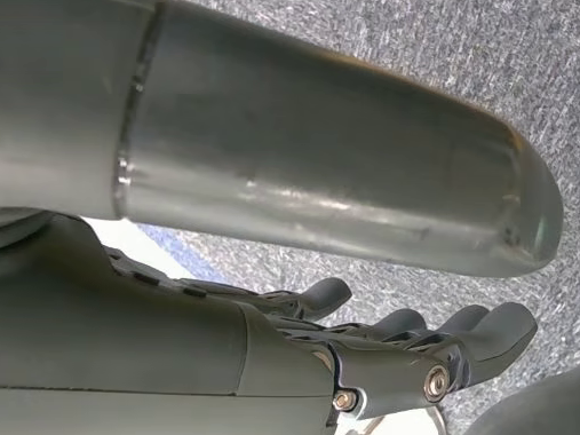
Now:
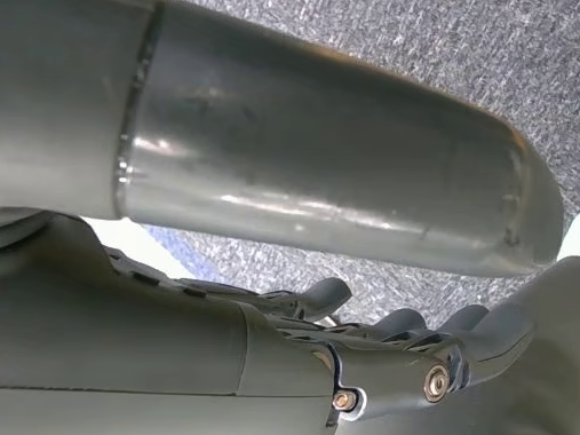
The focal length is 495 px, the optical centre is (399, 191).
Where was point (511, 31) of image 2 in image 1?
[568, 57]
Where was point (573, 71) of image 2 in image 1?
out of view
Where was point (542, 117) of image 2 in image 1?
out of view
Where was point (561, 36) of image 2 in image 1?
out of view
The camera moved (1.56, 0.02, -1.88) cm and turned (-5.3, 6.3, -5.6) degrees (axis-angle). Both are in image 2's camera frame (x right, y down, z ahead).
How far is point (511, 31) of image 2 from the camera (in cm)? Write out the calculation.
Same point in image 1: (568, 57)
Lens distortion: small
Corrected for the turn = (568, 57) rotated by (5.3, -6.3, 5.6) degrees = (527, 26)
Parallax in x = 527 - 511 = 16 px
Pixels from centre = 527 - 399 = 128 px
Depth = (focal length × move right - pixels from centre × move ahead) / parallax = (495 × 1.56 - 128 × (-1.88)) / 16 = (772.2 - (-240.64)) / 16 = 1012.84 / 16 = 63.3 cm
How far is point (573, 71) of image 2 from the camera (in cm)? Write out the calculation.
Same point in image 1: out of view, so can't triangulate
Estimated depth ≈ 61.2 cm
